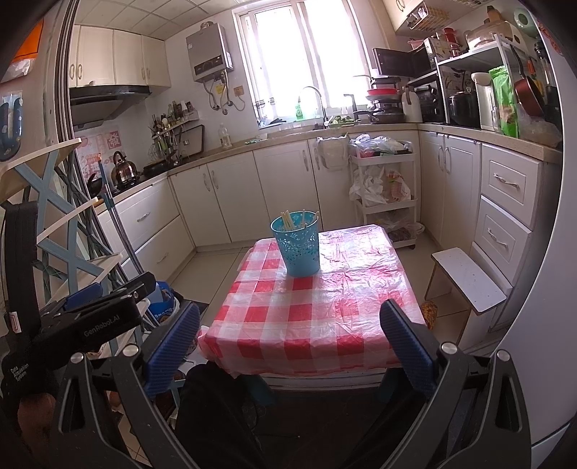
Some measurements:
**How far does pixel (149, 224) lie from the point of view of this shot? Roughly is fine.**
~135 centimeters.

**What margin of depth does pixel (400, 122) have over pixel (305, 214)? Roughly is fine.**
~52 centimeters.

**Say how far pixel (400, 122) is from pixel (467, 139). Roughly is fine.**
~64 centimeters.

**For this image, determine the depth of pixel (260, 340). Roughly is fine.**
~46 centimeters.

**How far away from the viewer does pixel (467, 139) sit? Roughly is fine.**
~65 centimeters.

